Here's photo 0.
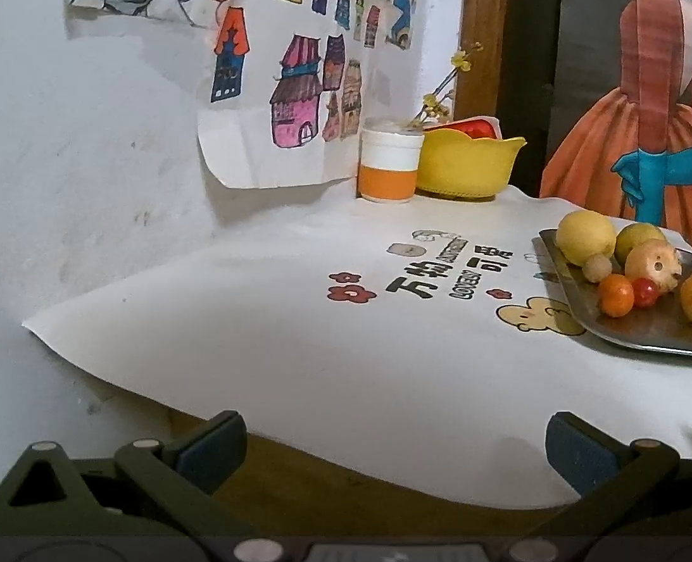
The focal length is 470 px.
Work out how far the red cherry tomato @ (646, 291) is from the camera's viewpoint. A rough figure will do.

299 mm

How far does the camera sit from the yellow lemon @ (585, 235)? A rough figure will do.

374 mm

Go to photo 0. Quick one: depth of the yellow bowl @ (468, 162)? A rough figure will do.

622 mm

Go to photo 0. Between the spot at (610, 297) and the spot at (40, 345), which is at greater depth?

the spot at (610, 297)

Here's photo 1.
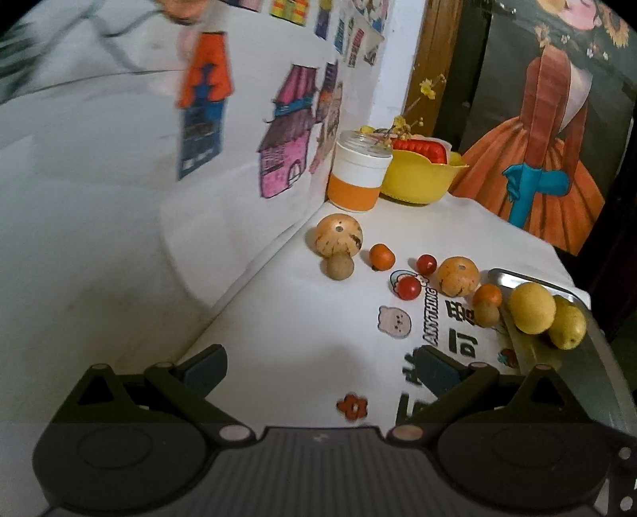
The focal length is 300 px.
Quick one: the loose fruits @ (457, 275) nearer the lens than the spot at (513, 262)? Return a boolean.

true

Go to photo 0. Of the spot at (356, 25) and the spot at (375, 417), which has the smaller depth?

the spot at (375, 417)

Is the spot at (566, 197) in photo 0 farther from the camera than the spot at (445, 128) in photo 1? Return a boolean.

true

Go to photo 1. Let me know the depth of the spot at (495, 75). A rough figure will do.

573 mm

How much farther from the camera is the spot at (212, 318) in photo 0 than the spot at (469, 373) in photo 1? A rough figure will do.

150 mm

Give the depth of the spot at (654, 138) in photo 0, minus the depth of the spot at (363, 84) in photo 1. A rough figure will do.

415 mm

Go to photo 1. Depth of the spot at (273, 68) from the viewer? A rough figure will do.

155 mm

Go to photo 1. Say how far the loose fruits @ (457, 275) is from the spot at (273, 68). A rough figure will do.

250 mm

